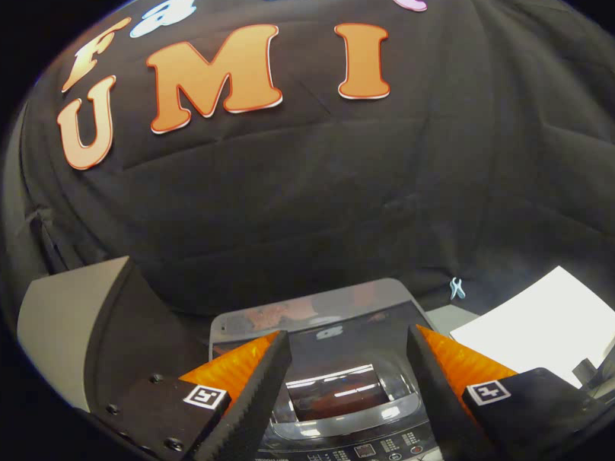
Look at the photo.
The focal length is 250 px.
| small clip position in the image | (x=457, y=287) |
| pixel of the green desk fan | green desk fan not found |
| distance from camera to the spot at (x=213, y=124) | 54.6 cm |
